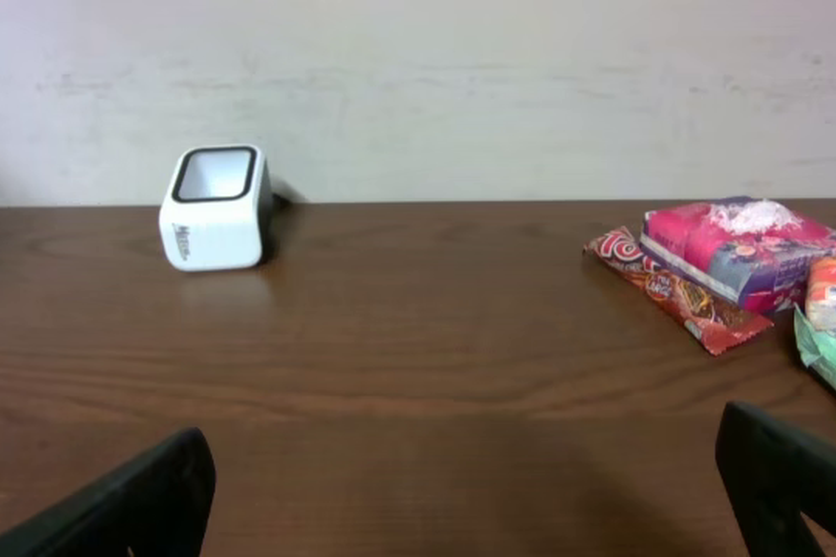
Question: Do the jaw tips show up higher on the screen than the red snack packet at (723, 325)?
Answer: No.

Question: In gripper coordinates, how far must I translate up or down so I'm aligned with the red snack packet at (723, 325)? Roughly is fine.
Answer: The up/down move of the end effector in its own frame that lines it up with the red snack packet at (723, 325) is 12 centimeters down.

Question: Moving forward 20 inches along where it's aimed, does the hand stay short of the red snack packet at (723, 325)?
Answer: no

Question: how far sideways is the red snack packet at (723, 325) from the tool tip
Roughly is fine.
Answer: For the red snack packet at (723, 325): 20 centimeters to the right.

